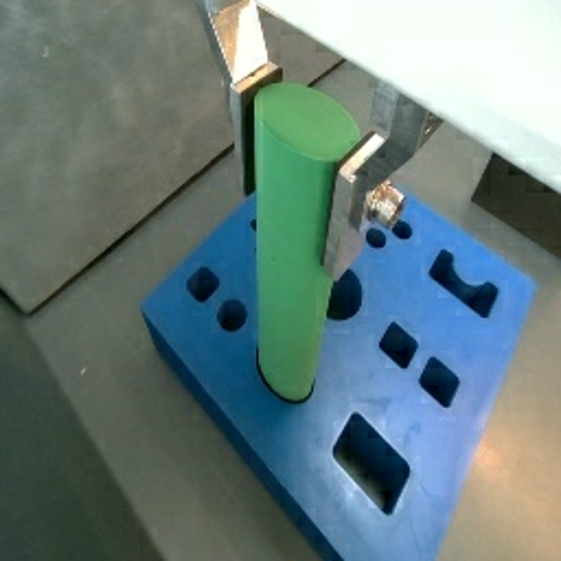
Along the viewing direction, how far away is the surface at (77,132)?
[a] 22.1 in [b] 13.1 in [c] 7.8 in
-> b
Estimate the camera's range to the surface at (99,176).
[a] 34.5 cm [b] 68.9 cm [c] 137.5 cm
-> a
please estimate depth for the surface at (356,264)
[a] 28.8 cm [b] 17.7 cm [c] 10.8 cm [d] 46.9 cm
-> a
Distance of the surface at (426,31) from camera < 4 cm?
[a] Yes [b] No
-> b
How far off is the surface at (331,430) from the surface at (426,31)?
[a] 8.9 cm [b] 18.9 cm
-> b
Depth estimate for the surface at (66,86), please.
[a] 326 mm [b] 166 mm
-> a
